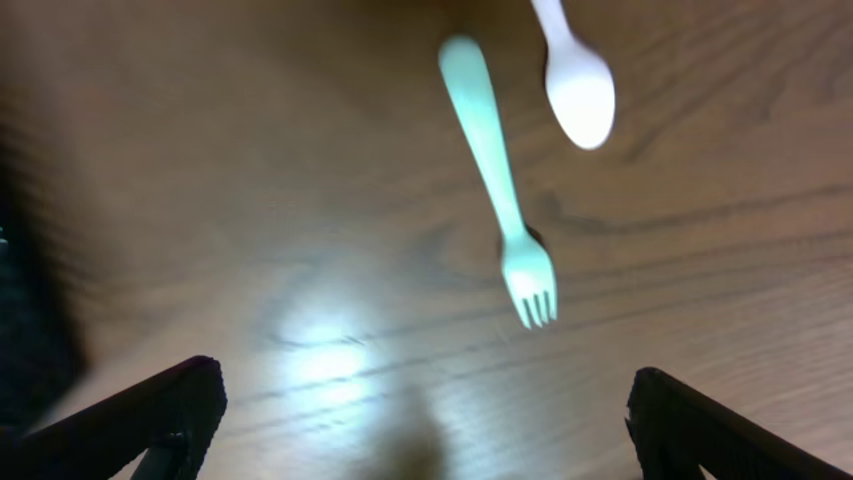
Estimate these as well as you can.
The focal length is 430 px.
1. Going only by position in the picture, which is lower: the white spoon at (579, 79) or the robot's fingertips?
The robot's fingertips.
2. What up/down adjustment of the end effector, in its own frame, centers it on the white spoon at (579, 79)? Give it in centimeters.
5.4 cm up.
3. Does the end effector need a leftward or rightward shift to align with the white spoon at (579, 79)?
Right.
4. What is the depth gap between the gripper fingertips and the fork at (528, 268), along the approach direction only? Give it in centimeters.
13.9 cm.
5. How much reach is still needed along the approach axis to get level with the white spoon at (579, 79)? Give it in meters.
0.163 m.
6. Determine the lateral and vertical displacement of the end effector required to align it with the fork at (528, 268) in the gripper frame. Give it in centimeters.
5.8 cm right and 4.3 cm down.
